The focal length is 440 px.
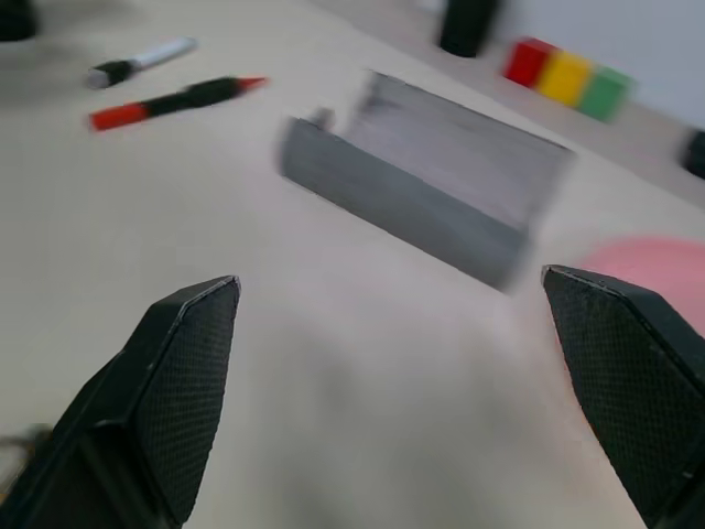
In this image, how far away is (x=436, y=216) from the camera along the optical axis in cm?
24.4

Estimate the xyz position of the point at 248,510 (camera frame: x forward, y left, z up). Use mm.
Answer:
(135, 31, -77)

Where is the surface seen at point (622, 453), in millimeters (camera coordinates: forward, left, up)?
(72, -46, -32)

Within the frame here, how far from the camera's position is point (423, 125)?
31.9 cm

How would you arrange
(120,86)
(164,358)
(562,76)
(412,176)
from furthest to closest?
1. (562,76)
2. (120,86)
3. (412,176)
4. (164,358)

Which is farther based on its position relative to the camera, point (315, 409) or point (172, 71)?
point (172, 71)

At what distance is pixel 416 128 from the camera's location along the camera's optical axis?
322 millimetres

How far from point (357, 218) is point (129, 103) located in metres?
0.19

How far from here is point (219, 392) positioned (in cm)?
8.7

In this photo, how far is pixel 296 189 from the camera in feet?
0.88

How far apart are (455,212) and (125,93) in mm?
251

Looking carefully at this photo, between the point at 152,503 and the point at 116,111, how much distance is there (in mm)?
277

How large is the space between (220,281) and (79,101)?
28.0cm

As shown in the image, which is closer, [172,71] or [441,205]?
[441,205]

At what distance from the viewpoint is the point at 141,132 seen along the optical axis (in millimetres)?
280

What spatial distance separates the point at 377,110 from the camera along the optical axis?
32.2cm

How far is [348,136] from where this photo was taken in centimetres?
31.8

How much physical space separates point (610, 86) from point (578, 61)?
0.04 m

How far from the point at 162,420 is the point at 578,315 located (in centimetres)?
7.8

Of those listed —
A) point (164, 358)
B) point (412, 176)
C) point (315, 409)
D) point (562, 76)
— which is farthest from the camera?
point (562, 76)

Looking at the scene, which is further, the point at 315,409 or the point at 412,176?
the point at 412,176

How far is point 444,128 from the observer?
0.32 m

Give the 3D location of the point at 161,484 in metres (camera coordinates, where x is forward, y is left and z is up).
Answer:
(0.062, 0.027, -0.032)
